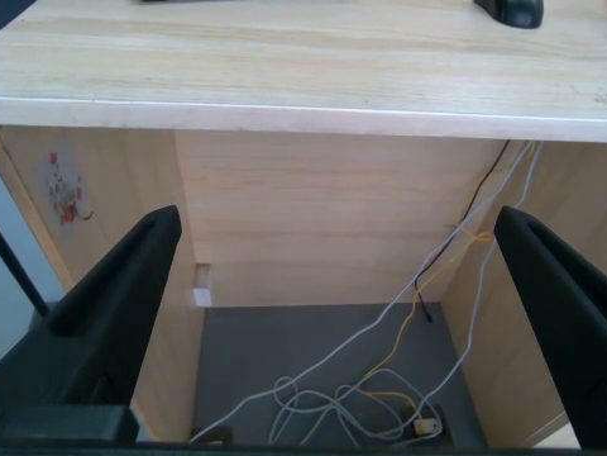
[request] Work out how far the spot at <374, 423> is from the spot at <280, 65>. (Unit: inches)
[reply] About 38.3 inches
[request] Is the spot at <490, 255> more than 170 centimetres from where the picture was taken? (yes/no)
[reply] No
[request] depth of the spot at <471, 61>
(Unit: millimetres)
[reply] About 354 millimetres
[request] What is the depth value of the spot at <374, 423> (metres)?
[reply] About 1.045 metres
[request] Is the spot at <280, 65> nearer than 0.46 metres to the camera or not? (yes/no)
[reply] Yes
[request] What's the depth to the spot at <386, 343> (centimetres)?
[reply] About 117.8 centimetres
